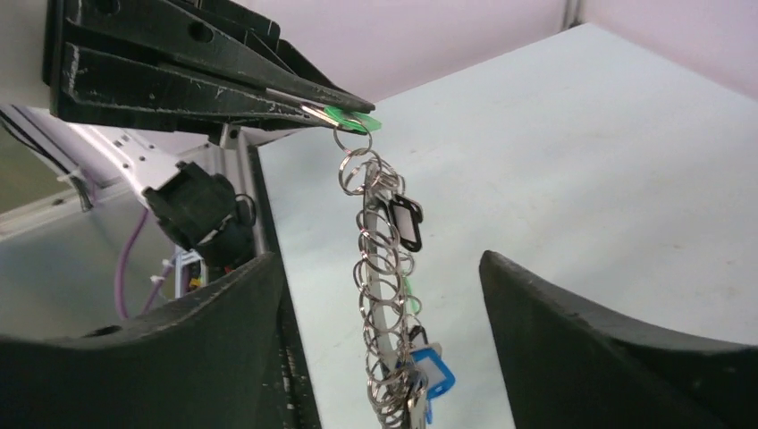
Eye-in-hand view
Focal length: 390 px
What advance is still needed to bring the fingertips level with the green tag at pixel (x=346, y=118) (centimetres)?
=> 6.6 cm.
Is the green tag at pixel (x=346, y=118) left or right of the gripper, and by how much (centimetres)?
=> 1.6 cm to the left, more or less.
